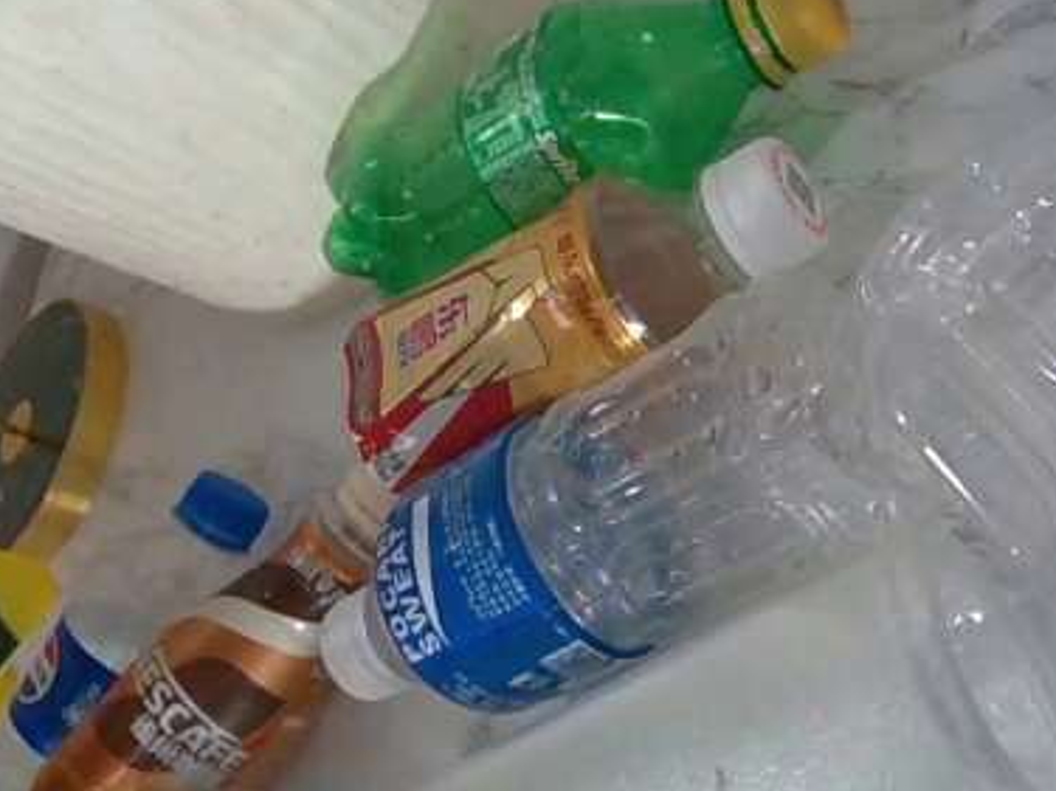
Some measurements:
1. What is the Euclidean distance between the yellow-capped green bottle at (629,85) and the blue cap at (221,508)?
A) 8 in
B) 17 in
A) 8 in
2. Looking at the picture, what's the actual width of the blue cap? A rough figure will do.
1 in
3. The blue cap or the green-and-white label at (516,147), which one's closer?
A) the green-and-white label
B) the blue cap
A) the green-and-white label
